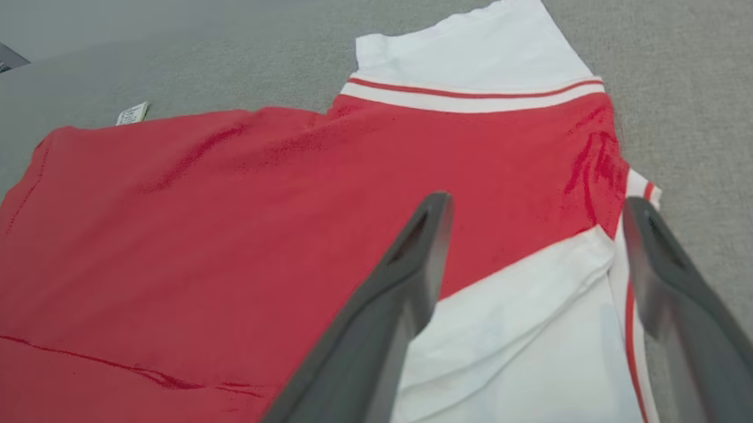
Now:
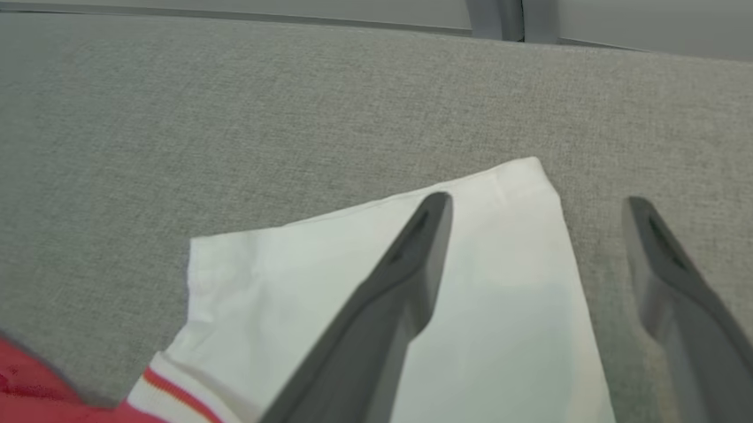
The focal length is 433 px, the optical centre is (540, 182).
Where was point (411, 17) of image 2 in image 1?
hidden
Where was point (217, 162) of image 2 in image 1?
[355, 32]
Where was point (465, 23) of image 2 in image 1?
hidden
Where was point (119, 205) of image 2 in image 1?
[305, 59]
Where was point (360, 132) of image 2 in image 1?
[430, 4]
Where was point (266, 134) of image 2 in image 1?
[379, 18]
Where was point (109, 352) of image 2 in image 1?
[318, 103]
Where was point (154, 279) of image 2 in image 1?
[335, 75]
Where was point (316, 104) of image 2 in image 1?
[403, 2]
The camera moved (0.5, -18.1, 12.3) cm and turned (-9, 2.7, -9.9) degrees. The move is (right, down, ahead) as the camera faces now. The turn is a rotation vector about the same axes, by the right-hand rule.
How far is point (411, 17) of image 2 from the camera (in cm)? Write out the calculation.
In image 1: hidden, so can't triangulate
Estimated depth ≈ 54.6 cm
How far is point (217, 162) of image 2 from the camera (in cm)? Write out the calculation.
In image 1: (355, 32)
Lens distortion: small
Without the rotation = (355, 32) rotated by (9, -2.7, 9.9) degrees = (353, -89)
Parallax in y = -89 − 162 = -251 px
Pixels from centre = -89 − 182 = -271 px
Depth = (focal length × move down − pixels from centre × move ahead) ÷ parallax = (433 × (-18.1) − (-271) × 12.3) ÷ (-251) = (-7837.3 − (-3333.3)) ÷ (-251) = -4504 ÷ (-251) = 17.9 cm
